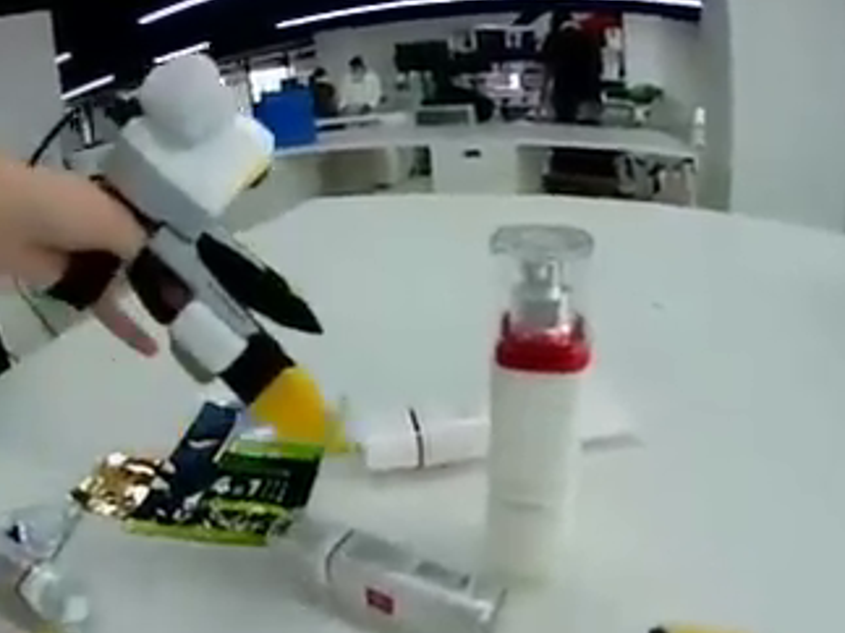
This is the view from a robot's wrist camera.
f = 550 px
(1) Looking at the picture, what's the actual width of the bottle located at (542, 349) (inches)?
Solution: It measures about 1.4 in.
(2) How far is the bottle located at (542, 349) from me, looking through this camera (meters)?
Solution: About 0.195 m.
